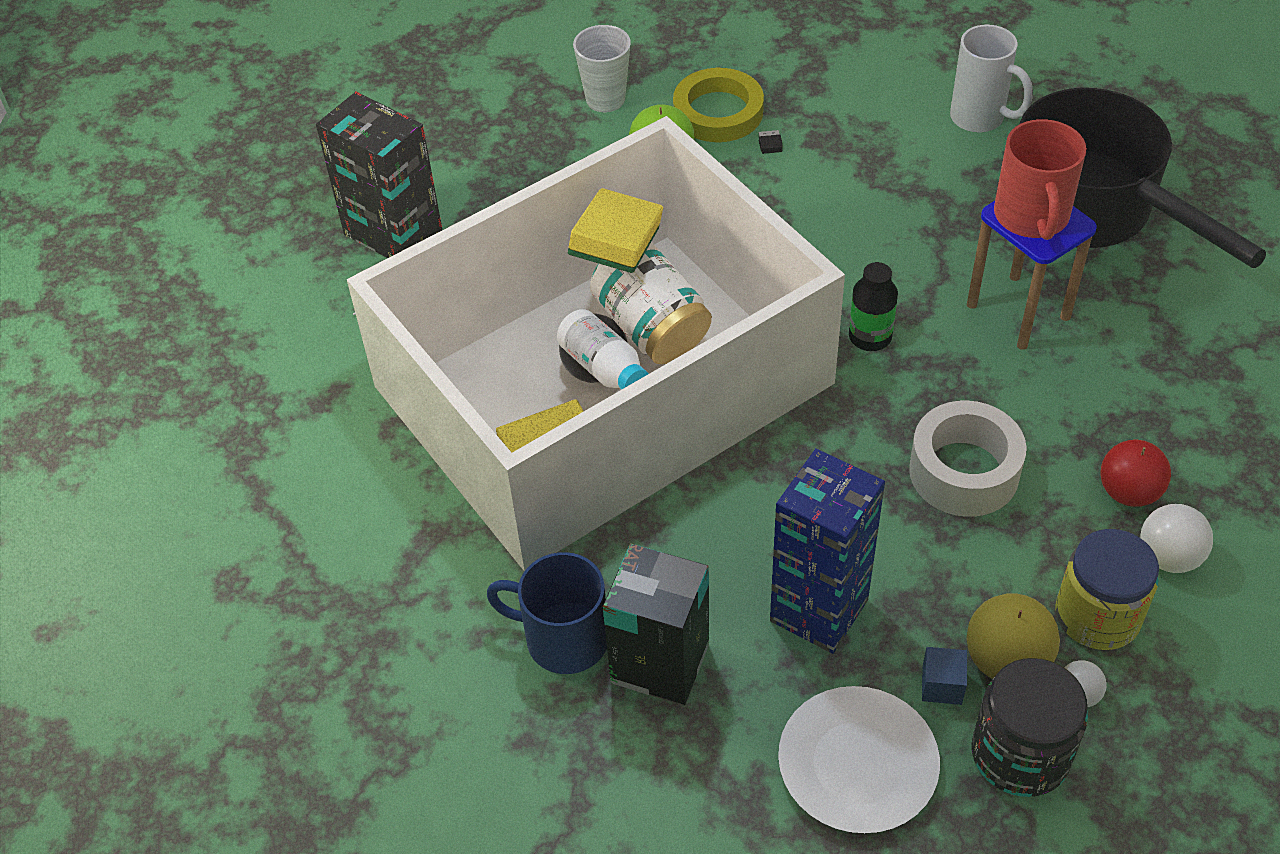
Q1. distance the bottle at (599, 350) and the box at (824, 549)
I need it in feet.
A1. 1.1 feet

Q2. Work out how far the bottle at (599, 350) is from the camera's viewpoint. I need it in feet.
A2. 5.2 feet

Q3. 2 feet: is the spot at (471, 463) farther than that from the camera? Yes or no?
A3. yes

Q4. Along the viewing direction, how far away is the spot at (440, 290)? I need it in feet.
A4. 5.5 feet

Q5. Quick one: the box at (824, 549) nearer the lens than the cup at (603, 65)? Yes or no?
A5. yes

